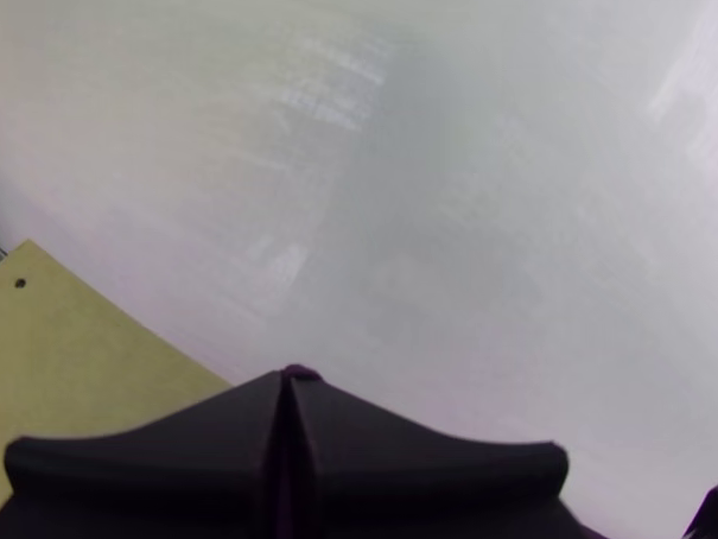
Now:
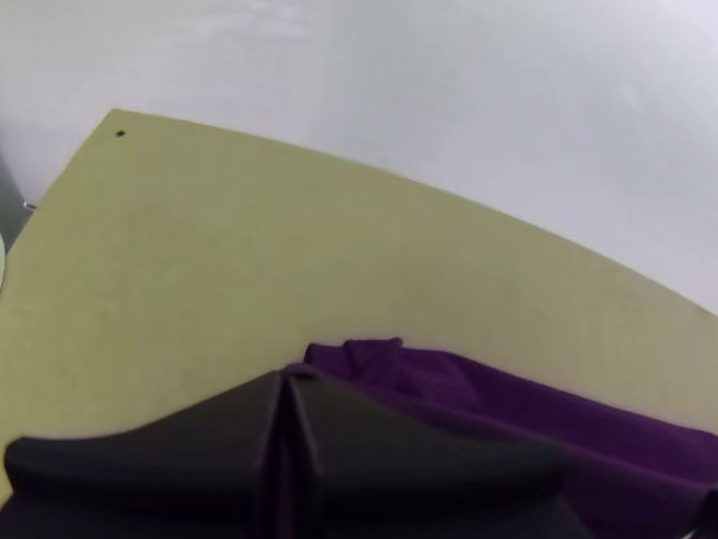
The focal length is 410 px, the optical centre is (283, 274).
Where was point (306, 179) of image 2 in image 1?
hidden
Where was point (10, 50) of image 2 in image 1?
[0, 91]
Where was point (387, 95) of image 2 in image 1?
[380, 298]
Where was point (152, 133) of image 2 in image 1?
[53, 296]
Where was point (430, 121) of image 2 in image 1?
[425, 340]
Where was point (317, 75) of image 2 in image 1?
[299, 249]
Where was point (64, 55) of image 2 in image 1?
[43, 121]
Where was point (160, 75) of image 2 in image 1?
[127, 185]
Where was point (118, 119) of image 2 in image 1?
[28, 256]
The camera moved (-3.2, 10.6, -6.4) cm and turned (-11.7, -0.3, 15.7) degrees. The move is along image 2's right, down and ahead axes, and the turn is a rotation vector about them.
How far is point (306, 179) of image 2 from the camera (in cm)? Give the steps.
In image 1: hidden, so can't triangulate
Depth ≈ 25.9 cm
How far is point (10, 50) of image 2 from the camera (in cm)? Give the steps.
In image 1: (0, 91)
Lens distortion: too large to triangulate
Depth ≈ 38.8 cm
